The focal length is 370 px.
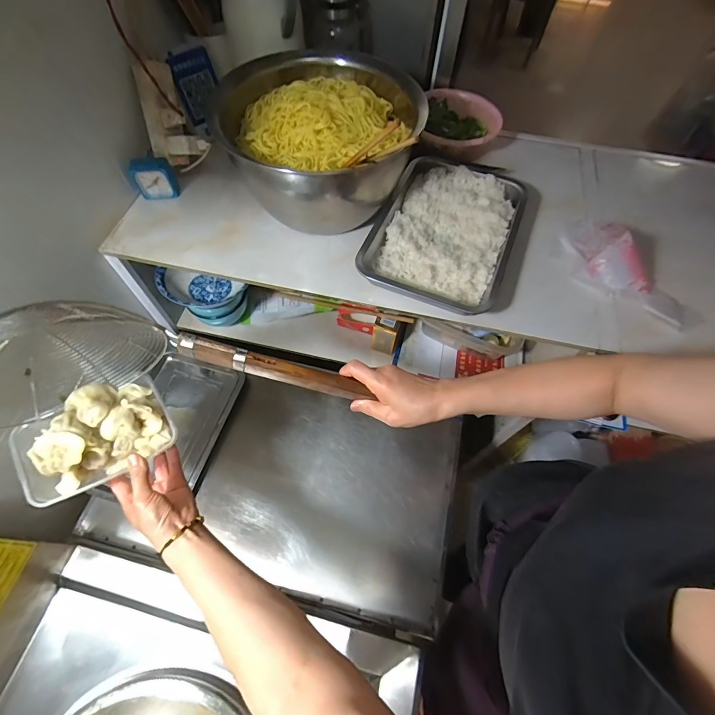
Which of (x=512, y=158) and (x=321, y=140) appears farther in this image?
(x=512, y=158)

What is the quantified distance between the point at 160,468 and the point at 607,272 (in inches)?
27.41

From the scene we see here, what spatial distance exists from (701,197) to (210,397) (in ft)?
3.33

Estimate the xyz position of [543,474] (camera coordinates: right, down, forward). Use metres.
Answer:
(0.265, 0.166, 0.531)

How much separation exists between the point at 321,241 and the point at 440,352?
33.7 centimetres

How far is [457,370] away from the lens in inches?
29.97

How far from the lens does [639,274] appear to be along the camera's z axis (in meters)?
0.55

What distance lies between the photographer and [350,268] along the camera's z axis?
60.0cm

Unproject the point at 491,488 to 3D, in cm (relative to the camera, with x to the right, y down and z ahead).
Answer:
(19.0, 18.6, 52.7)

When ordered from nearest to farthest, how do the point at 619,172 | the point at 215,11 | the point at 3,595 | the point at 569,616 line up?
the point at 569,616
the point at 3,595
the point at 215,11
the point at 619,172

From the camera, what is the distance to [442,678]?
26.71 inches

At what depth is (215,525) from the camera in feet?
2.08

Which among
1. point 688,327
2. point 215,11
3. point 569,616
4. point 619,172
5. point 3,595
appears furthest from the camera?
point 619,172

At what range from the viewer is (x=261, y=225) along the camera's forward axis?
24.80 inches

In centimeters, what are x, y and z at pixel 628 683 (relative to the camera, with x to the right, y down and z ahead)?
(13.6, 16.3, 18.7)

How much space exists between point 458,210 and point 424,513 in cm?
52.5

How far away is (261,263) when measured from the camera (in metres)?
0.59

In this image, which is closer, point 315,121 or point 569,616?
point 569,616

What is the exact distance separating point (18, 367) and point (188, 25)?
2.104ft

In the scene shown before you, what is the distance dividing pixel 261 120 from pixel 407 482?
2.118ft

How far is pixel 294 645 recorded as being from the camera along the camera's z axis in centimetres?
32.4

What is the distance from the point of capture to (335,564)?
0.62m

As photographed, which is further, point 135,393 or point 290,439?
point 290,439
